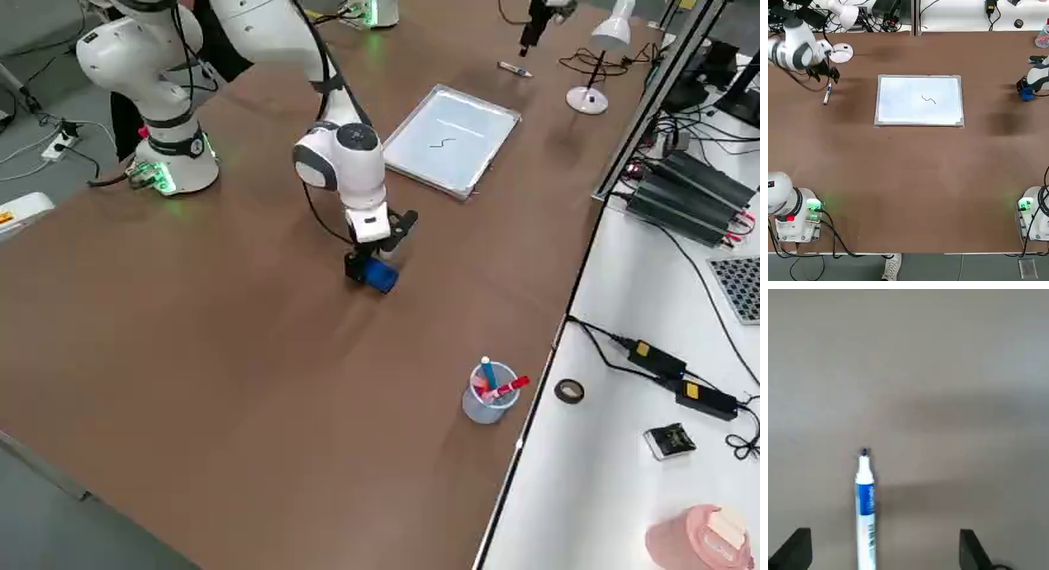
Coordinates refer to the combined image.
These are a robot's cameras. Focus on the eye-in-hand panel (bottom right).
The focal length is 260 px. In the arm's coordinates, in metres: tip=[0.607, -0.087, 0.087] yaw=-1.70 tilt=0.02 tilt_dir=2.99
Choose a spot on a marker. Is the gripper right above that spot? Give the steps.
Marker: at (866, 532)
Going straight down, the gripper lands at: (893, 490)
Error right in the image ≈ -0.025 m
Error up in the image ≈ -0.035 m
Image right, in the arm's axes = (cos(yaw), sin(yaw)) = (cos(-1.70), sin(-1.70)) = (-0.129, -0.992)
Image up, in the arm's axes = (-sin(yaw), cos(yaw)) = (0.992, -0.129)
Move = error right × image right + error up × image up = -0.025 × (-0.129, -0.992) + (-0.035) × (0.992, -0.129) = (-0.031, 0.029) m
Target = tip + move = (0.607, -0.087) + (-0.031, 0.029) = (0.576, -0.058) m
Length of the move = √((-0.031)² + 0.029²) = 0.042 m
Lined up (within 0.02 m)? 0.042 ≥ 0.02, so no
